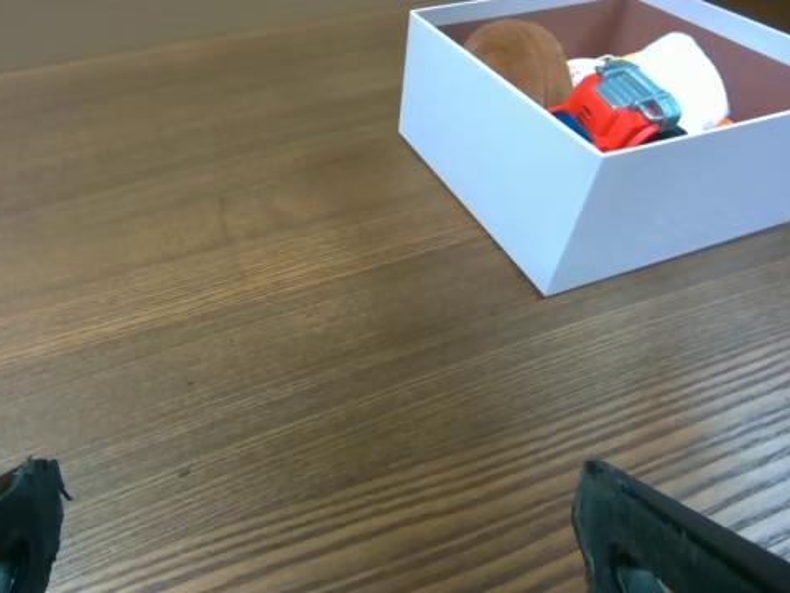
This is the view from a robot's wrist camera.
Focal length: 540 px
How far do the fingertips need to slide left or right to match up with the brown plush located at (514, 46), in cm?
11.7 to the right

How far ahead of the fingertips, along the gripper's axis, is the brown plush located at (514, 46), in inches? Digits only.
11.2

